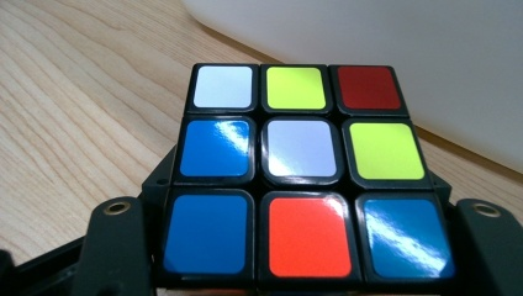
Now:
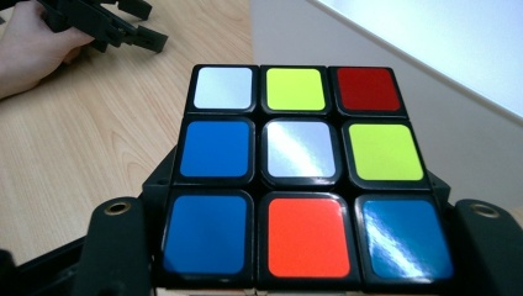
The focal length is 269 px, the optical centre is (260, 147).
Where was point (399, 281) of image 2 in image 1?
on the gripper
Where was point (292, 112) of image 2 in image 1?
moved
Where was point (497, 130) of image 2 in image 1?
out of view
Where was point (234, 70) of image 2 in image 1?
moved
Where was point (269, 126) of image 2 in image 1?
moved
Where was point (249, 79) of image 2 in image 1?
moved
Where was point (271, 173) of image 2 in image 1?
moved
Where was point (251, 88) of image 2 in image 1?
moved
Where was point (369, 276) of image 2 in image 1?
on the gripper
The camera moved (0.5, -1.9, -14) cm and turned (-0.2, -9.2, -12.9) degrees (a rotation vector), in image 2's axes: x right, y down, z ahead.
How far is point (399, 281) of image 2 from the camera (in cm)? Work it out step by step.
Same point in image 1: it moves with the camera, so can't triangulate
Depth by eye ≈ 4.5 cm
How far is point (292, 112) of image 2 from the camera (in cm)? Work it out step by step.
Same point in image 1: it moved, so can't triangulate
Depth by eye ≈ 6.3 cm
